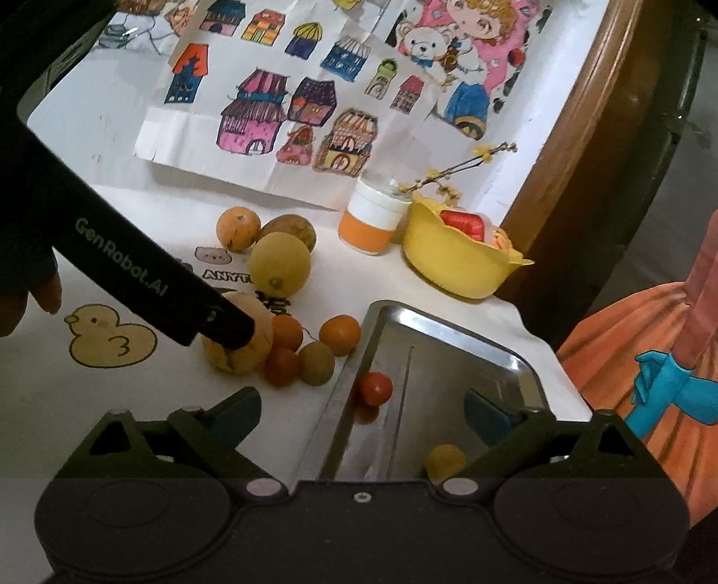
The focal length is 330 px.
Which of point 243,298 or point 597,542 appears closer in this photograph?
point 597,542

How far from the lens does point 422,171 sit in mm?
516

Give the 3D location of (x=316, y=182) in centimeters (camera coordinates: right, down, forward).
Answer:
(-6.5, -18.0, 44.2)

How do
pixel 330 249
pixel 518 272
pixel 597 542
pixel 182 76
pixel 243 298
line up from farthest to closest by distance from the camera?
1. pixel 518 272
2. pixel 330 249
3. pixel 182 76
4. pixel 243 298
5. pixel 597 542

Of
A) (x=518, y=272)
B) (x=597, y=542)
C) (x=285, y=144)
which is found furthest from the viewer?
(x=518, y=272)

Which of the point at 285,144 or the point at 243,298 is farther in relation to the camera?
the point at 285,144

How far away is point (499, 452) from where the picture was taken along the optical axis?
2.63 inches

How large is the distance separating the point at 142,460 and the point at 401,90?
1.657 feet

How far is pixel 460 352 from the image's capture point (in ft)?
1.147

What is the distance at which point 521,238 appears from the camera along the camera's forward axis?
0.550 m

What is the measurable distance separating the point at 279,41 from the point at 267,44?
0.015m

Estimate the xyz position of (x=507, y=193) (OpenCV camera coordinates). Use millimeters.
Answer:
(276, -224, 574)

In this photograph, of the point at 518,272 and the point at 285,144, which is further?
the point at 518,272

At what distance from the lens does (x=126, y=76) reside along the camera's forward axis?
0.783 feet

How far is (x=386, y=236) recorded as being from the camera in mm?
471

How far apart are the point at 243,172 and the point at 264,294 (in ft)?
0.635

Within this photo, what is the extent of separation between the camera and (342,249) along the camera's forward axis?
459 mm

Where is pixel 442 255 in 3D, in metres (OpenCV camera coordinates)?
(0.109, -0.075, 0.446)

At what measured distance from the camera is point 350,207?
46.1cm

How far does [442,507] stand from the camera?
1.96 inches

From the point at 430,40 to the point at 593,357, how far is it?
697 millimetres

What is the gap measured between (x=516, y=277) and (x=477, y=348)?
294 millimetres

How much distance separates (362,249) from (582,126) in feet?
1.502
